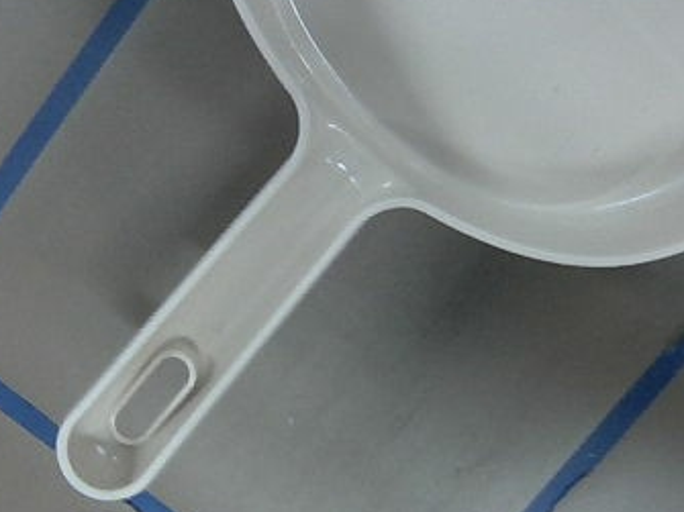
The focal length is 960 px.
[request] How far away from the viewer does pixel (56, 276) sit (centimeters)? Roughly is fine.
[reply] 36cm.
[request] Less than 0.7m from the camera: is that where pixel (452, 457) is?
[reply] Yes.
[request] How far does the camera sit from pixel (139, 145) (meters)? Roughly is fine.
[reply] 0.36m.
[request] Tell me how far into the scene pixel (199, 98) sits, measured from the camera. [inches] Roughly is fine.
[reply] 14in.
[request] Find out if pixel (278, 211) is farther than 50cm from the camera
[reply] No.
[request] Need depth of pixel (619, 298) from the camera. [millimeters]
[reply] 358mm.
